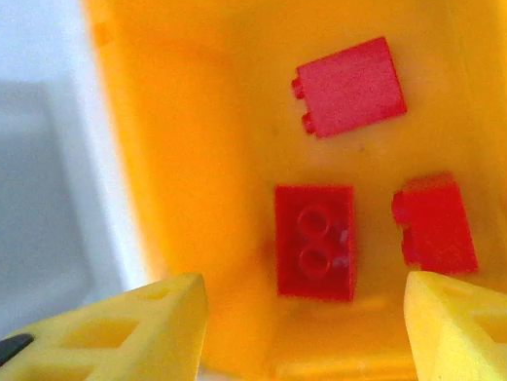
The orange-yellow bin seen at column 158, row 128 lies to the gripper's left.
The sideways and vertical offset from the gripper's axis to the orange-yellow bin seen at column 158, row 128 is 4.6 centimetres left and 2.5 centimetres up.
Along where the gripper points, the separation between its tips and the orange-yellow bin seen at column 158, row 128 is 4.2 centimetres.
